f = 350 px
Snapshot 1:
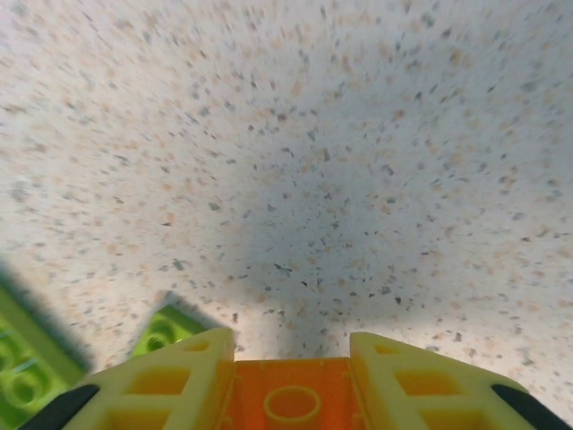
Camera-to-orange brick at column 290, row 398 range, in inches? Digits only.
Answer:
3.4
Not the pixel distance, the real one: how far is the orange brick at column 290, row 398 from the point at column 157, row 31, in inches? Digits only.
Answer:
5.2
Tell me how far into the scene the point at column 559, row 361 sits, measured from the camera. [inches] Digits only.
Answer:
4.6
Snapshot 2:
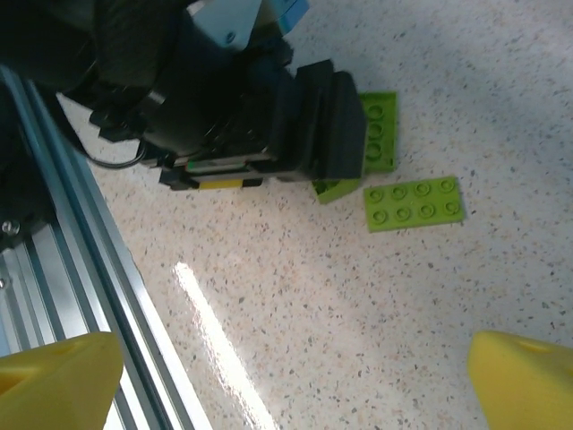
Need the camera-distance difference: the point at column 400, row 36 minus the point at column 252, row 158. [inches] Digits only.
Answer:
5.6
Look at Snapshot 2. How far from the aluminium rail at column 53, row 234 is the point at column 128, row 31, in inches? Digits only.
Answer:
10.8
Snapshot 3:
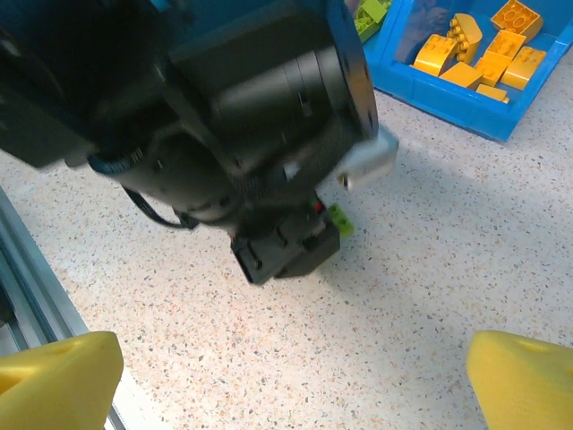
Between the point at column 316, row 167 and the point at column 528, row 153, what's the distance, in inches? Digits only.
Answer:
13.8
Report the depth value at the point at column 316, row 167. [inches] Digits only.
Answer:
5.0
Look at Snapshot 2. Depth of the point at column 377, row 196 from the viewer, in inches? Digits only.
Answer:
9.9
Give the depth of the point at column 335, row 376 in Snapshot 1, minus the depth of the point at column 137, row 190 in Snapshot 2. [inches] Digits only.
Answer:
-8.8
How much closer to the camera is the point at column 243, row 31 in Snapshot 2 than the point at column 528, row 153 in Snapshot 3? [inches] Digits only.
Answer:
7.9
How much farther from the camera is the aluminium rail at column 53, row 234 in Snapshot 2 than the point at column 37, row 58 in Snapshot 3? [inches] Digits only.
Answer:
8.6
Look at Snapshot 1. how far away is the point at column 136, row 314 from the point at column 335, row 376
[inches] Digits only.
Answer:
3.4
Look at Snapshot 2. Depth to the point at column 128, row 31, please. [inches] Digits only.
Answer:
4.4
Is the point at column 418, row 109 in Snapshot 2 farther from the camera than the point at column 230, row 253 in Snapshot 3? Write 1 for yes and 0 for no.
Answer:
0
